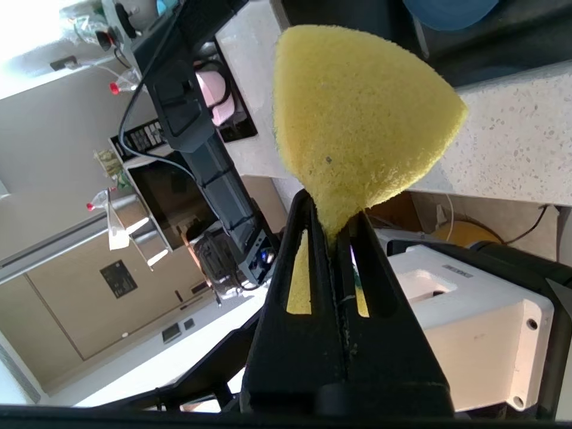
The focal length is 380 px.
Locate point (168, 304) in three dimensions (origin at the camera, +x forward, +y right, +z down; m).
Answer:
(4.298, -1.326, 1.017)

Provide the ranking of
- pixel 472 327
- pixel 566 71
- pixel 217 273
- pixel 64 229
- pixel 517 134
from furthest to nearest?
pixel 64 229 > pixel 217 273 > pixel 472 327 > pixel 517 134 > pixel 566 71

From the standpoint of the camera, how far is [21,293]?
369.1 cm

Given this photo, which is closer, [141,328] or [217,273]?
[217,273]

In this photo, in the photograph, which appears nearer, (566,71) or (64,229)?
(566,71)

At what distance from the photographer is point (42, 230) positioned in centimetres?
181.6

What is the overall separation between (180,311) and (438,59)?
167.93 inches

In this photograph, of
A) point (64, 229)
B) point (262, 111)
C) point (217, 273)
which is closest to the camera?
point (262, 111)

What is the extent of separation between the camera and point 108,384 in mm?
3643

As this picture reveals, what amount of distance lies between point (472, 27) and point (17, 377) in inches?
174.72

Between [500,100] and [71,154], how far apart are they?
1.893m

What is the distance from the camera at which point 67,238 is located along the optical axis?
190.9 centimetres

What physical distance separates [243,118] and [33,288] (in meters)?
3.804

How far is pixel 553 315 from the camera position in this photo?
38.2 cm

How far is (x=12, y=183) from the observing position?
1712 mm

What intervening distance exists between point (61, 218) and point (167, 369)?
2464 millimetres

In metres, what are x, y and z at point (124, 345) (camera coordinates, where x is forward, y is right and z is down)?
(4.142, -1.760, 1.429)

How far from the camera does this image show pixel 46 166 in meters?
1.748

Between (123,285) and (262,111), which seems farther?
(123,285)

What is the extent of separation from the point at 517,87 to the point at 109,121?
185.4cm

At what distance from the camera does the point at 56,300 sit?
383.7cm

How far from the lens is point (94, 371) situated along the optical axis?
3.924 meters

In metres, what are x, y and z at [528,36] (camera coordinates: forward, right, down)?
(0.431, 0.277, -0.203)
